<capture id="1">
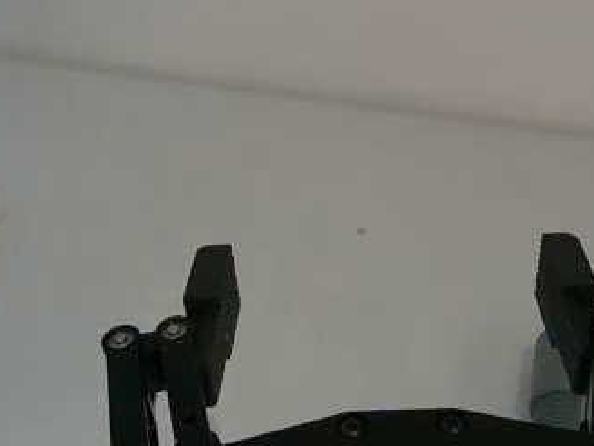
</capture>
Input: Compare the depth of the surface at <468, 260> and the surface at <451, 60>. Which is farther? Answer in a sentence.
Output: Ranking the surface at <468, 260> and the surface at <451, 60> by depth, the farther comes out as the surface at <451, 60>.
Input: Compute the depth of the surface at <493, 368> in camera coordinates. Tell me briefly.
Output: The scene depth at the surface at <493, 368> is 30.6 centimeters.
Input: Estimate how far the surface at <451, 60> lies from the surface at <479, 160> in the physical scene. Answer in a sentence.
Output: Measured point to point, the surface at <479, 160> and the surface at <451, 60> are 8.0 centimeters apart.
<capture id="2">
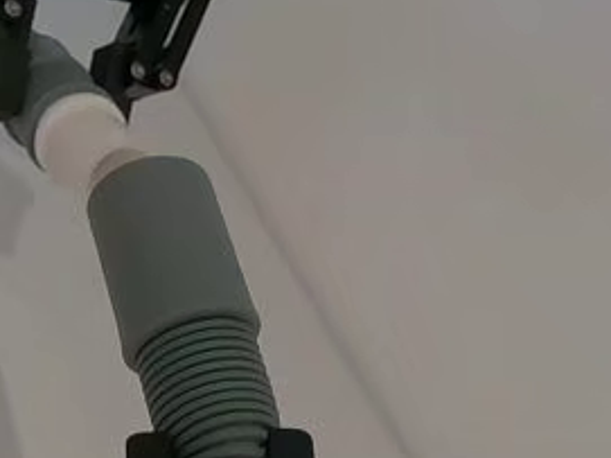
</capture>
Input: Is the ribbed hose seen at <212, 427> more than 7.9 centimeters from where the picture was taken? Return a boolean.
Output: True
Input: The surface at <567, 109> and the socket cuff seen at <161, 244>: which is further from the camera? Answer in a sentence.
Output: Of the surface at <567, 109> and the socket cuff seen at <161, 244>, the one sitting further away is the surface at <567, 109>.
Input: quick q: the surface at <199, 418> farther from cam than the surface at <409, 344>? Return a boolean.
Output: False
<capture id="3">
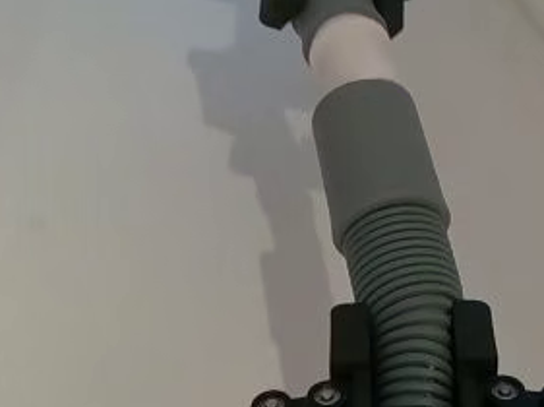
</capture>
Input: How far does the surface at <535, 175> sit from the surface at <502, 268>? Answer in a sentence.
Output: A string stretched from the surface at <502, 268> to the surface at <535, 175> would measure 11.4 centimeters.
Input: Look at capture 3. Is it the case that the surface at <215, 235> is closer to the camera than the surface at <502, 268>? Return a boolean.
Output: True
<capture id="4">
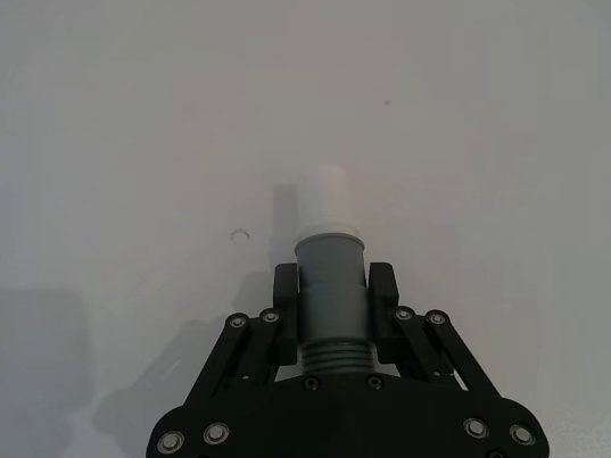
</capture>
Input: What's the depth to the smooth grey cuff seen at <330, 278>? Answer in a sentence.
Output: The smooth grey cuff seen at <330, 278> appears at a camera distance of 15.6 centimeters.
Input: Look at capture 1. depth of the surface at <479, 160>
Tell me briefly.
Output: The depth of the surface at <479, 160> is 45.7 centimeters.
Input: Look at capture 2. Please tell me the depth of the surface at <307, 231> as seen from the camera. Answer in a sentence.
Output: The surface at <307, 231> appears at a camera distance of 72.9 centimeters.
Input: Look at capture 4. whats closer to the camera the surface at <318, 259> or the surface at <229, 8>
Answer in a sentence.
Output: Of the surface at <318, 259> and the surface at <229, 8>, nearest the camera position is the surface at <318, 259>.
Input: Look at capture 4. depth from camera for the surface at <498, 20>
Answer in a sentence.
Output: The surface at <498, 20> lies at roughly 21.4 centimeters from the camera.
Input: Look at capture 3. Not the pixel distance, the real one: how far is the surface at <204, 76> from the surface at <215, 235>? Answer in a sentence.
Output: The surface at <204, 76> and the surface at <215, 235> are 12.0 centimeters apart.
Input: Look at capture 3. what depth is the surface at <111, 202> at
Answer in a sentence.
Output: The z-distance from the camera to the surface at <111, 202> is 32.5 centimeters.
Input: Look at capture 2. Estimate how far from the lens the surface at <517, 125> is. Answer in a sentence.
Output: The camera sees the surface at <517, 125> at a depth of 64.9 centimeters.
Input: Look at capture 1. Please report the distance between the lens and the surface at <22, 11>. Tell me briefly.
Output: The surface at <22, 11> is at a depth of 63.0 centimeters.
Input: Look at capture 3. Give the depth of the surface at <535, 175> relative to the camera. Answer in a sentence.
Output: Looking through the camera, the surface at <535, 175> is about 48.1 centimeters away.
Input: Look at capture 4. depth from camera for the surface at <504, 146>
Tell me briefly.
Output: The surface at <504, 146> sits 18.7 centimeters from the camera.
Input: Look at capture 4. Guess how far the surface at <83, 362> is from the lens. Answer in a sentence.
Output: The camera is separated from the surface at <83, 362> by 16.0 centimeters.
